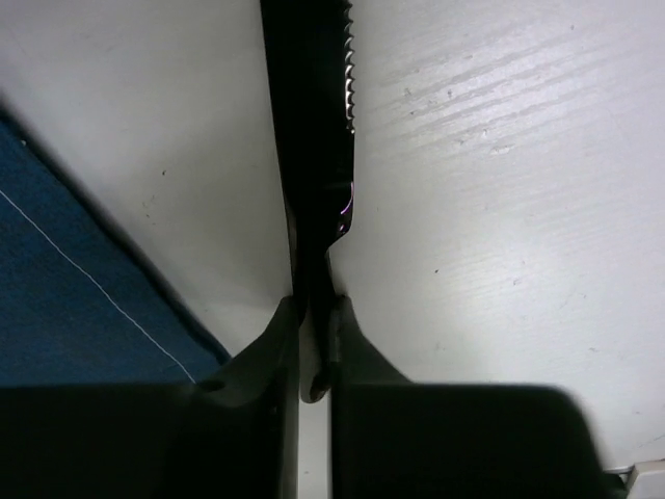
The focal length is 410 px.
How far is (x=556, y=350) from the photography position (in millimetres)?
176

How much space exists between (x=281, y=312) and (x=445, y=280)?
58mm

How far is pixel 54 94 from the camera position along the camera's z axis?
0.097 metres

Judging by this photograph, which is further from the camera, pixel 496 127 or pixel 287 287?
pixel 287 287

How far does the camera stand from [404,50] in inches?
3.68

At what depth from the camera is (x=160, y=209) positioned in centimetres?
12.0

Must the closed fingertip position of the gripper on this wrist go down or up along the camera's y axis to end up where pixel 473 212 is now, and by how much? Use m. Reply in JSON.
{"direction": "up", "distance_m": 0.031}

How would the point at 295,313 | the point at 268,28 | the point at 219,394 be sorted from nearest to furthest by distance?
the point at 219,394
the point at 268,28
the point at 295,313

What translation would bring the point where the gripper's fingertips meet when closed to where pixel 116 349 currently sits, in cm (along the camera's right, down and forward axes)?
(-8.2, 2.0, 1.3)

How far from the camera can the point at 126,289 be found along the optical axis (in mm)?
139

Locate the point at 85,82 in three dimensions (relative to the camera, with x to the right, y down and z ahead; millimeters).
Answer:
(-58, -40, 95)

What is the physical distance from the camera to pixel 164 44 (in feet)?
0.298

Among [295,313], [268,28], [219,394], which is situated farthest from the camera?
[295,313]

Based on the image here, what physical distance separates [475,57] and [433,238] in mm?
55

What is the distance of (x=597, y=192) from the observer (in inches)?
4.78

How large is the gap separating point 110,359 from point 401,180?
0.452ft

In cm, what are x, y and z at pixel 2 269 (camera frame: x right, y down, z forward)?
(-10.8, 0.6, 13.1)

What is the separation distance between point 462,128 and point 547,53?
0.96 inches

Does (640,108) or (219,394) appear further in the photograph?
(640,108)

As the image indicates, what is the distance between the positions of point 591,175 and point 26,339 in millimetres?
204

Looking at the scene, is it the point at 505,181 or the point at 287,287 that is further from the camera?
the point at 287,287

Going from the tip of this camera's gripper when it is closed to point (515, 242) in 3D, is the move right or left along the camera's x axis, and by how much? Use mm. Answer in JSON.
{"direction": "right", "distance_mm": 64}

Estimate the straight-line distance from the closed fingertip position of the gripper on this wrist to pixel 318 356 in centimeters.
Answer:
2.5

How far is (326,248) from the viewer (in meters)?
0.129

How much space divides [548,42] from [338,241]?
0.248 ft

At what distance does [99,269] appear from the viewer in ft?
0.435

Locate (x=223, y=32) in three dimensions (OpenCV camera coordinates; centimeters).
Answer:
(-2.4, -4.8, 9.0)
